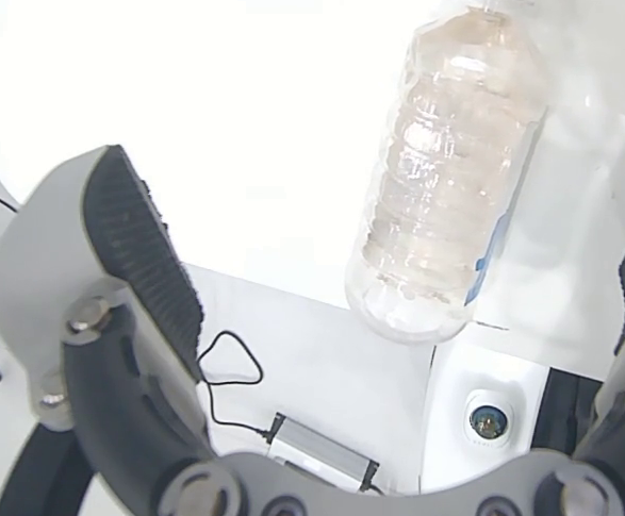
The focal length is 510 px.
Give me the range from the camera to the surface at (x=420, y=20). I need it in mm.
Answer:
223 millimeters.
What distance separates the surface at (x=454, y=234) from the surface at (x=420, y=20)? I need it in mm.
Answer:
103 millimeters.
How far back from the lens is the surface at (x=541, y=20)? I need it in mm.
Answer:
200 millimeters.
Estimate how far from the lens the surface at (x=105, y=423) is. I need it in mm.
Answer:
77 millimeters.
I want the one farther from the camera, the surface at (x=454, y=234) or the surface at (x=342, y=131).
Answer:
The surface at (x=342, y=131).
Is the surface at (x=429, y=322) nearer the camera than the surface at (x=405, y=81) is? Write 1 for yes and 0 for no.
Answer:
0
Checking: how far is the surface at (x=105, y=423) from the surface at (x=541, y=20)? I need it in mm.
Answer:
218 millimeters.
Can you estimate how far the surface at (x=405, y=81) is from the surface at (x=429, y=322)? I need it in mm.
Answer:
109 millimeters.
